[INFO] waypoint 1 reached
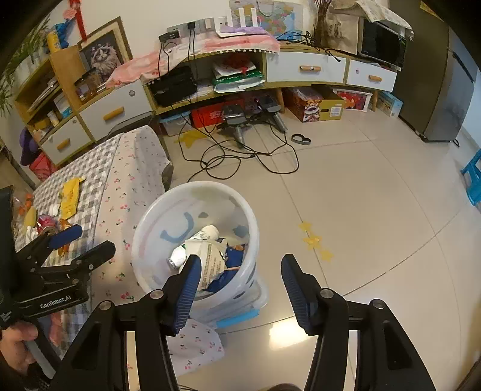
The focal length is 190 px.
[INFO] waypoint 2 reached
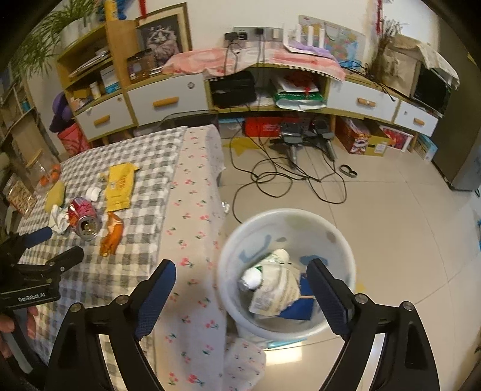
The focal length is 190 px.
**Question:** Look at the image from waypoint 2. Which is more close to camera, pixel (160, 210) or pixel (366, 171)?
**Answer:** pixel (160, 210)

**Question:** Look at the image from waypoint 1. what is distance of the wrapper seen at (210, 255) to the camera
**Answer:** roughly 12 in

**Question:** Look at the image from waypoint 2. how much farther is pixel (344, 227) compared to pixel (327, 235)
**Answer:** roughly 13 in

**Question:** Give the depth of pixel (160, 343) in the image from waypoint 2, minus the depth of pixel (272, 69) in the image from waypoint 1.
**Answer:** -19 in

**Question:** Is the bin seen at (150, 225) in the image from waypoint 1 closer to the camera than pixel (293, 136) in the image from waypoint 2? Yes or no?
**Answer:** yes

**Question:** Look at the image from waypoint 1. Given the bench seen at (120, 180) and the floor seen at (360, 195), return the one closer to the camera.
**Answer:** the bench

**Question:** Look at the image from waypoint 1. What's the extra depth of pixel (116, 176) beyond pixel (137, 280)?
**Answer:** roughly 4 in

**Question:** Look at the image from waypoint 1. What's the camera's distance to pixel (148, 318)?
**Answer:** roughly 2 in

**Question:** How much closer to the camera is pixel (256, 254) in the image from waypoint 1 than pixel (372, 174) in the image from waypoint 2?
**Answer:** 21 in

